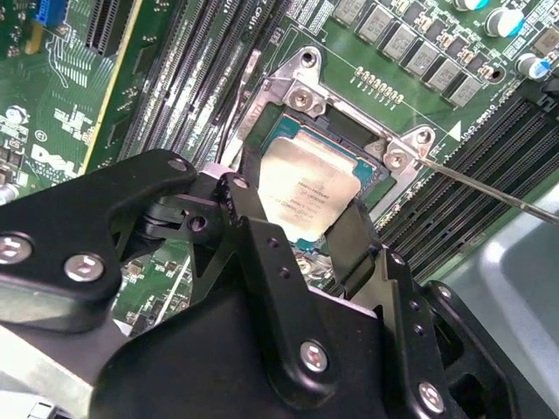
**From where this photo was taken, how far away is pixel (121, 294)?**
205 millimeters

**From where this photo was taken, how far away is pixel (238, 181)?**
116 millimeters

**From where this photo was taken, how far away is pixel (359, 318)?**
88 millimeters

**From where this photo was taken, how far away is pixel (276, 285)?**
73 millimeters

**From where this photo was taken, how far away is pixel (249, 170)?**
127 millimeters

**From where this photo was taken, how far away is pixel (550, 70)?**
123 millimeters

